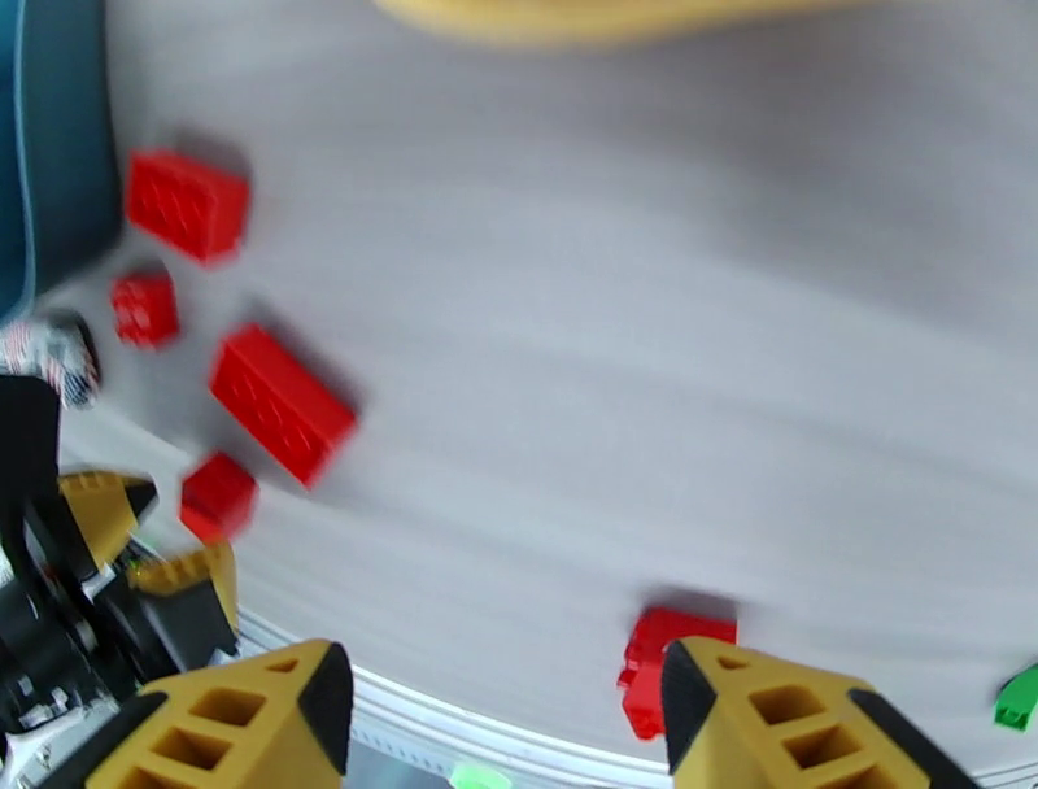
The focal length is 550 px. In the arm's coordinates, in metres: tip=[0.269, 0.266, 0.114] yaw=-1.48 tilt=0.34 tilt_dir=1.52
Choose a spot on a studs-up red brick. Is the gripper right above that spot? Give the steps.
Studs-up red brick: at (186, 201)
Going straight down, the gripper lands at: (623, 426)
Error right in the picture ~ -0.163 m
Error up in the picture ~ 0.082 m
Picture right, in the arm's axes = (cos(yaw), sin(yaw)) = (cos(-1.48), sin(-1.48)) = (0.091, -0.996)
Picture up, in the arm's axes = (-sin(yaw), cos(yaw)) = (0.996, 0.091)
Move = error right * picture right + error up * picture up = -0.163 * (0.091, -0.996) + 0.082 * (0.996, 0.091) = (0.067, 0.170) m
New position = tip + move = (0.269, 0.266) + (0.067, 0.170) = (0.336, 0.436) m
Distance to move = sqrt(0.067**2 + 0.170**2) = 0.183 m
Lined up (within 0.02 m)? 0.183 >= 0.02, so no
